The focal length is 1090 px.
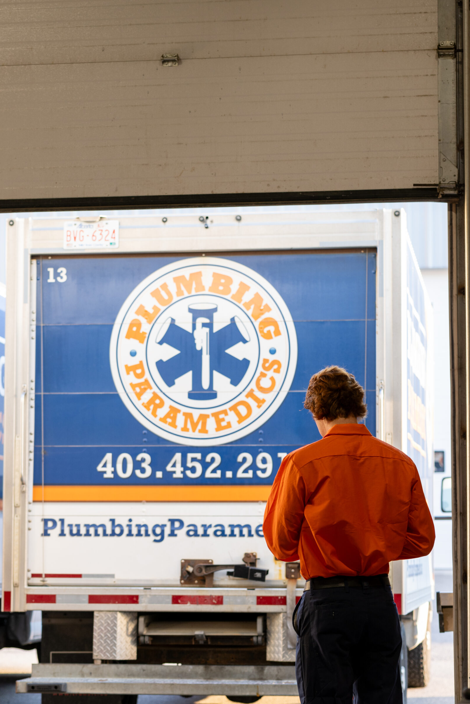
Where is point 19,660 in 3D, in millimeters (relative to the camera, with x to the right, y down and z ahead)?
(-2677, 3824, 13346)

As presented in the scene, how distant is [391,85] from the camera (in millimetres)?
4896

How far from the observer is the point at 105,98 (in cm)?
498

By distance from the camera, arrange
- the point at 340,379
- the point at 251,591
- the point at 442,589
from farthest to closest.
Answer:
the point at 442,589, the point at 251,591, the point at 340,379

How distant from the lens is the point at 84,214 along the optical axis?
7155mm

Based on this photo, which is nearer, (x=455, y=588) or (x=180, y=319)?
(x=455, y=588)

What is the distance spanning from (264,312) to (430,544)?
9.19 feet

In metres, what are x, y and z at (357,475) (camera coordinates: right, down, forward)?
(0.49, 0.50, 4.38)

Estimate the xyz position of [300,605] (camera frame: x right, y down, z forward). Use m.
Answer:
(0.27, 1.04, 4.44)

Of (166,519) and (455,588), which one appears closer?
(455,588)

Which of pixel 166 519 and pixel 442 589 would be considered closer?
pixel 166 519

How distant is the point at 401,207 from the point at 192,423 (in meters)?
1.95

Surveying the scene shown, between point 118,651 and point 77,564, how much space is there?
2.03ft

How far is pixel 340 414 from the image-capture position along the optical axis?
4553 mm

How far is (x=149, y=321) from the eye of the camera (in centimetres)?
705

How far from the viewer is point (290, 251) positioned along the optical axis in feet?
23.1

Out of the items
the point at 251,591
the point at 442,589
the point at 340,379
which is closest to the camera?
the point at 340,379

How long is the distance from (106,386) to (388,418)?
5.98ft

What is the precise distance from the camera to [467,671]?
4564 mm

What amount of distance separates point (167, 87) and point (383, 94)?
97 centimetres

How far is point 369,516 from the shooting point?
4340 mm

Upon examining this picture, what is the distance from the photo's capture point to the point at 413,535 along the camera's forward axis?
450cm

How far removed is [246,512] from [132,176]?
2748mm
